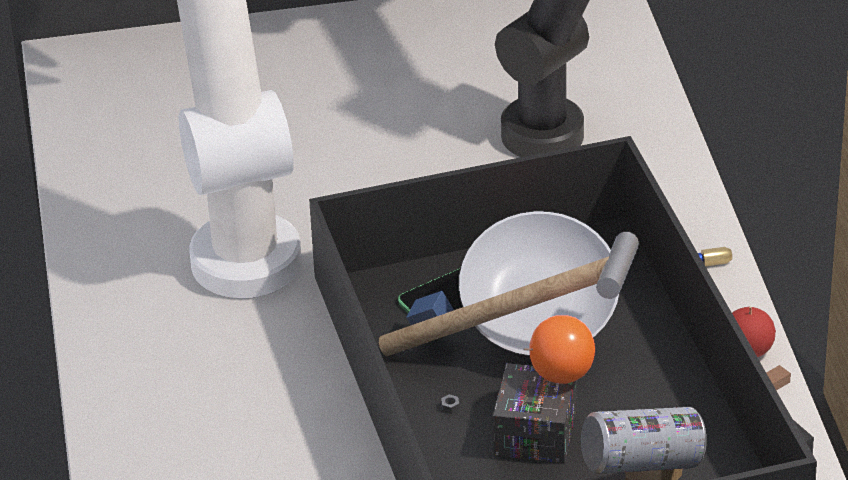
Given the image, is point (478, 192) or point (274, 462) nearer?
point (274, 462)

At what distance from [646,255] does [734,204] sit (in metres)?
1.499

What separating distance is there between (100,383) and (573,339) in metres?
0.567

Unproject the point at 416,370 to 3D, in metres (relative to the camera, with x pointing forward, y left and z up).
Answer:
(3.333, 0.009, -0.151)

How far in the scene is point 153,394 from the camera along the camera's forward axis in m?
3.319

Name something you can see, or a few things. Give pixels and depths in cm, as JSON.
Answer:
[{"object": "nut", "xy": [450, 404], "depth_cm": 327.0}, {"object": "bowl", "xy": [530, 261], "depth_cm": 338.2}]

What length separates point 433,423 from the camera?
3261mm

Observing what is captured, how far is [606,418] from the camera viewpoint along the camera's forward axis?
10.053 ft

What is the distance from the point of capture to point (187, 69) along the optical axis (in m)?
3.820

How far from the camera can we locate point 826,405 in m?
4.551

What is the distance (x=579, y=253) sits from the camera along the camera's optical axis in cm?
337.2

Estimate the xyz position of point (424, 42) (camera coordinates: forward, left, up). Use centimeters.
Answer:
(385.2, -0.1, 26.4)

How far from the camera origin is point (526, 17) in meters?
3.551

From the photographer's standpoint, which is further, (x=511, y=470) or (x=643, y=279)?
(x=643, y=279)

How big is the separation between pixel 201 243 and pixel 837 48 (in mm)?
2130

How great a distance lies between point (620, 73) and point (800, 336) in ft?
3.399

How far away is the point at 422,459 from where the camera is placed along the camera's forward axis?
9.991 ft

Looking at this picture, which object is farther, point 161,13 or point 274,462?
point 161,13
